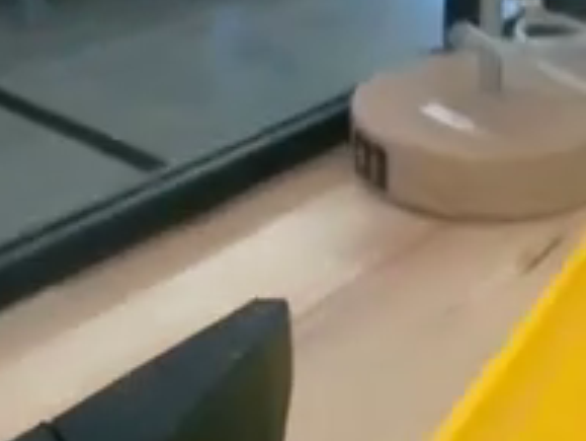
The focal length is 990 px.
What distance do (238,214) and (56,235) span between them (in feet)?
0.27

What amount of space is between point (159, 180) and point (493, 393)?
0.25 meters

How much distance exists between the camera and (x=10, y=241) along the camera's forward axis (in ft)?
1.42

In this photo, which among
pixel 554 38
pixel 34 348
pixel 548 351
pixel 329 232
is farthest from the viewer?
pixel 554 38

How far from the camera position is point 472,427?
9.69 inches

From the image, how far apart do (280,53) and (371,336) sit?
2766 mm

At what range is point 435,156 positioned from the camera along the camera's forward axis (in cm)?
43.7

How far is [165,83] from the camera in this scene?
294.9 centimetres

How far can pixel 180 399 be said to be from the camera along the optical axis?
0.265 ft

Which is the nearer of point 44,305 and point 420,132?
point 44,305

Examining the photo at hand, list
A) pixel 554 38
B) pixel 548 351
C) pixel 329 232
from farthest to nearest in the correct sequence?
1. pixel 554 38
2. pixel 329 232
3. pixel 548 351

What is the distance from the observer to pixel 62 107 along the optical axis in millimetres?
2844

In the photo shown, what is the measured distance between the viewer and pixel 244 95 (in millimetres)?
2800

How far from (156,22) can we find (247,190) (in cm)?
306.1

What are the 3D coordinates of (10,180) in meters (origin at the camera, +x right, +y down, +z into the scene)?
(-0.663, -0.100, 2.505)

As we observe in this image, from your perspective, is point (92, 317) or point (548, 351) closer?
point (548, 351)

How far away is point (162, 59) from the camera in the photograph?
10.295 feet

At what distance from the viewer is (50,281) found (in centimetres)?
42.8

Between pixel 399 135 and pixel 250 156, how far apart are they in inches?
3.01

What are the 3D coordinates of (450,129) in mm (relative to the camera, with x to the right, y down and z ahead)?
(74, -43, 453)

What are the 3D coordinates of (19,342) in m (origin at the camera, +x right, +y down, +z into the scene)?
(-0.100, 0.045, 0.396)

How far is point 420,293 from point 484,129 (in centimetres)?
9.6
